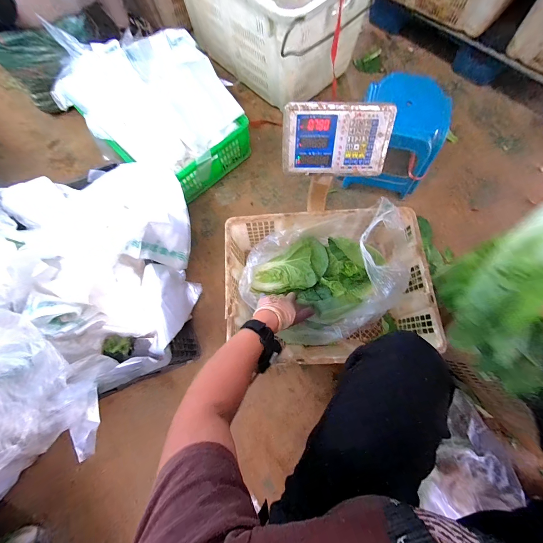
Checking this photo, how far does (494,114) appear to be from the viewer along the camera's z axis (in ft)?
3.384

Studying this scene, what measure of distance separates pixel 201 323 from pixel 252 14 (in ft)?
3.176

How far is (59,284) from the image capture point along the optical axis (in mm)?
621

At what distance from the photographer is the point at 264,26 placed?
77.1 centimetres

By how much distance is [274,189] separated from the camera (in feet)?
3.108

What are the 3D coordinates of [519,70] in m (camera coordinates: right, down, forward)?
(0.927, -0.751, 0.937)

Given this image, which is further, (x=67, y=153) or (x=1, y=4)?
(x=67, y=153)

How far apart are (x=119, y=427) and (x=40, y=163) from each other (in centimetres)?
106.2

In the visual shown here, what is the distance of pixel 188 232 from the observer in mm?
707

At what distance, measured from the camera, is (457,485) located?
24.38 inches

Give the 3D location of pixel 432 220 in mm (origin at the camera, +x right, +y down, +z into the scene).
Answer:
(579, -183, 901)

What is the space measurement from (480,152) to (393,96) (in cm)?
49.5

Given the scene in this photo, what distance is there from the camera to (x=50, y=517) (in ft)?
2.188

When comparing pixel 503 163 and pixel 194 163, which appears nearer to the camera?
pixel 194 163

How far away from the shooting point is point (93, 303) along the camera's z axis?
64.4cm

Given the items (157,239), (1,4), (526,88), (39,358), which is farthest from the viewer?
(526,88)

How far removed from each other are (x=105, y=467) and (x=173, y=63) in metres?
1.306

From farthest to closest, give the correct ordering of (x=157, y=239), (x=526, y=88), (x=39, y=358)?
(x=526, y=88), (x=157, y=239), (x=39, y=358)

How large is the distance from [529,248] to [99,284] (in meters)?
0.808

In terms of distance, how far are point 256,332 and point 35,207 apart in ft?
2.307

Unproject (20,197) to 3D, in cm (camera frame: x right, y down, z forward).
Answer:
(-65.8, -19.5, 65.8)

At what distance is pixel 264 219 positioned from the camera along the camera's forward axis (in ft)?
2.095
